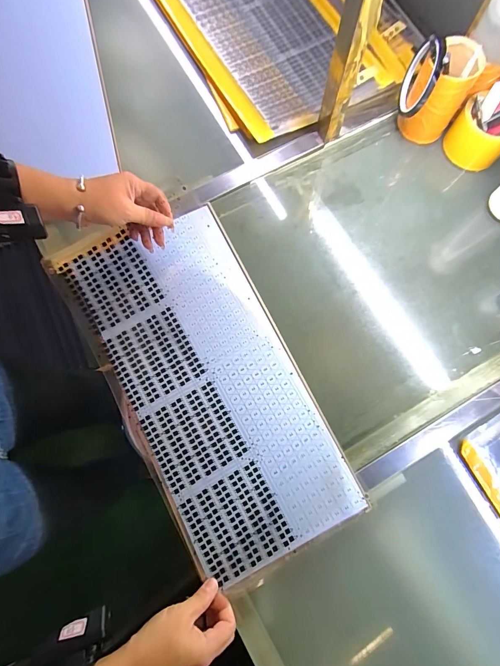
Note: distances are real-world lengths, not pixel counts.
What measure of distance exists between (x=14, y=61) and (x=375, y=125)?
2.439 ft

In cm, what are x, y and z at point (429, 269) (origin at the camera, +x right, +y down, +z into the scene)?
(28.9, -9.8, 49.1)

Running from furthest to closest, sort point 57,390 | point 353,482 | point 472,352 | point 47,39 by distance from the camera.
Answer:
point 57,390 > point 47,39 > point 472,352 > point 353,482

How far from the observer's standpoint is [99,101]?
0.78m

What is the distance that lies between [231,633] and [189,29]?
3.019 feet

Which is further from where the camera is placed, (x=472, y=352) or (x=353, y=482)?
(x=472, y=352)

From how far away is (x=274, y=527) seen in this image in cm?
38.1

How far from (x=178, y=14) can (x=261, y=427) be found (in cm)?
73.1

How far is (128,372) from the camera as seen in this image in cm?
44.6

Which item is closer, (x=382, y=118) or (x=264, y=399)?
(x=264, y=399)

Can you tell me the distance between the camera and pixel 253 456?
1.352 ft

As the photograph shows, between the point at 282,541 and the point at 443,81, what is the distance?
67.8cm

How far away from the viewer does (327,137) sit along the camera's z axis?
21.60 inches

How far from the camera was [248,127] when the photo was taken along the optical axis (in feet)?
1.77

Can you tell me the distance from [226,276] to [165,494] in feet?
1.05

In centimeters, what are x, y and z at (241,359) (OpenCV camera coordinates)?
(-1.2, 4.2, 44.9)

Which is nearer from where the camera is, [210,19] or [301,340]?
[301,340]

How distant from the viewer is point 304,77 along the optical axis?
1.908 ft

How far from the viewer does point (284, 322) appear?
49.3 cm

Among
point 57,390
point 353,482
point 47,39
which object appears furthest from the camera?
point 57,390

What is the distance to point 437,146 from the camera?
56.6 cm

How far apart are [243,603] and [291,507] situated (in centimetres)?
13.3

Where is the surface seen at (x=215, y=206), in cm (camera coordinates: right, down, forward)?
(-5.6, -20.3, 52.4)
